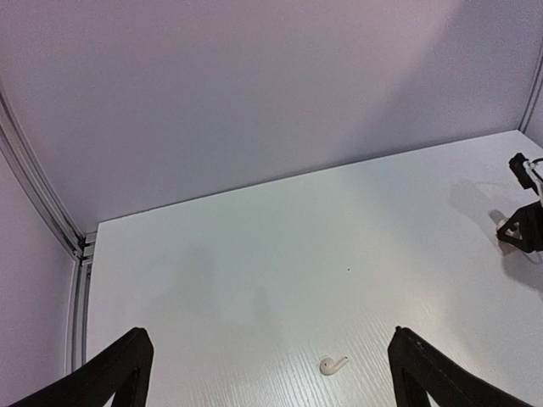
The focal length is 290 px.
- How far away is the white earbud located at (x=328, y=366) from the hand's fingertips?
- About 224 millimetres
